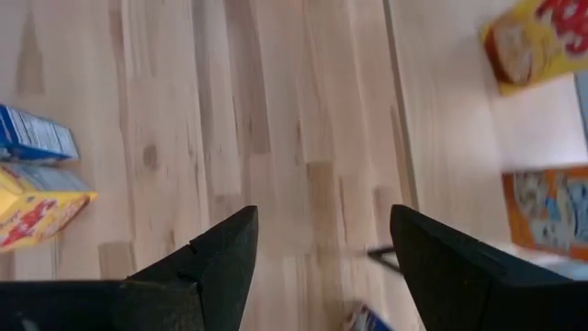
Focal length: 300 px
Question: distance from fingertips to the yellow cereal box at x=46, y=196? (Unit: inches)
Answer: 11.7

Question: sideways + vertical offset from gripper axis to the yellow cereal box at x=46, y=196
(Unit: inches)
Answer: 9.7 to the left; 2.7 down

